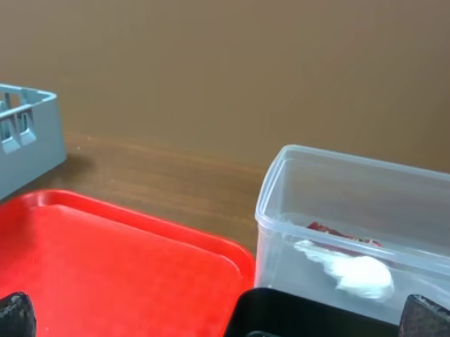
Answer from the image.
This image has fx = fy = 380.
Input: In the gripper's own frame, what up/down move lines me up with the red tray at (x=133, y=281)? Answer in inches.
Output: Down 6.9 inches.
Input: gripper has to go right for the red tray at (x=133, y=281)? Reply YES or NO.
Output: NO.
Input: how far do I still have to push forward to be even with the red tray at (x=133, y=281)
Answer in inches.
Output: 8.5 inches.
